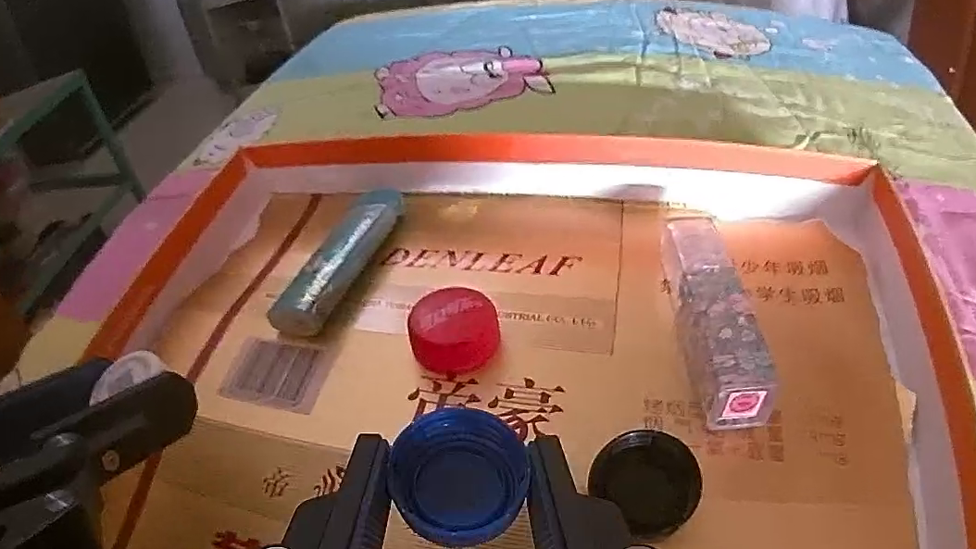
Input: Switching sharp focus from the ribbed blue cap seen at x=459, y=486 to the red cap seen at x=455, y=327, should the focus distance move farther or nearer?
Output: farther
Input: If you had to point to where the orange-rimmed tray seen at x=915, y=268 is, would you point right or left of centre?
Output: right
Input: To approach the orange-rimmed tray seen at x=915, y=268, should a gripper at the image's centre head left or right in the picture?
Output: right
